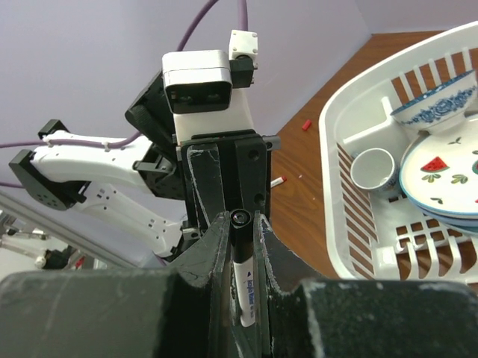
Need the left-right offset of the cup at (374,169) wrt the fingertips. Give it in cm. Right: 20.7 centimetres
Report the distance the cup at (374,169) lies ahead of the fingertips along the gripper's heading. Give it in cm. About 23.3 centimetres
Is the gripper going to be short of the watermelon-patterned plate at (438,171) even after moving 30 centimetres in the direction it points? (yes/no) No
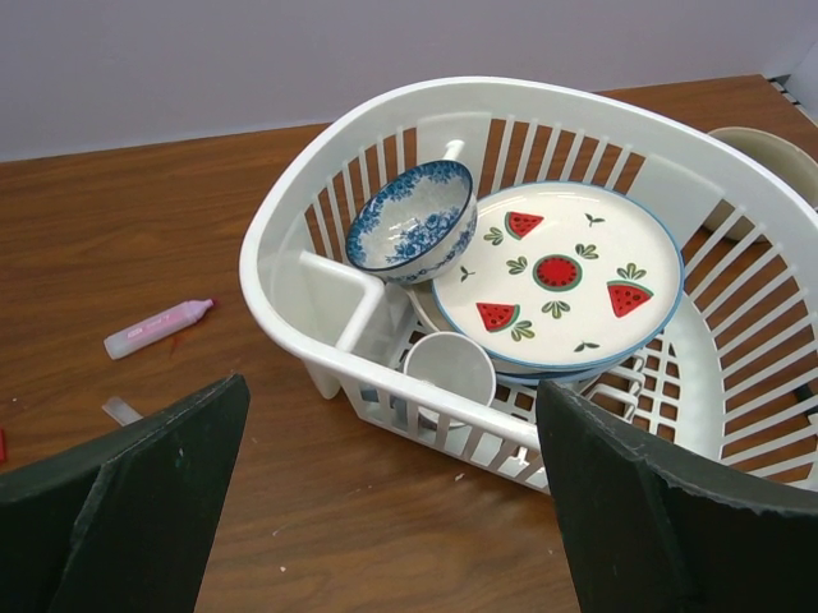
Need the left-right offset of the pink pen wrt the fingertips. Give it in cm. Left: 20.7 centimetres
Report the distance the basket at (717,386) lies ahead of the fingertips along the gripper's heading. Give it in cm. About 15.8 centimetres
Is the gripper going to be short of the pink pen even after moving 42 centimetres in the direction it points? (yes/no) No
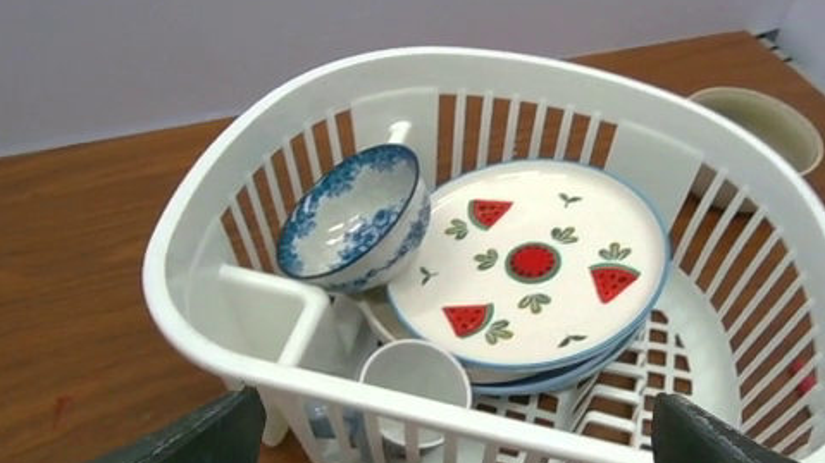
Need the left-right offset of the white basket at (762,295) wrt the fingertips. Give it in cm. Right: 20.8 centimetres
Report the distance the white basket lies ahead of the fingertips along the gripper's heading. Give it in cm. About 24.8 centimetres
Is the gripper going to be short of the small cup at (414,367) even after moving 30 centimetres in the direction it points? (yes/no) No
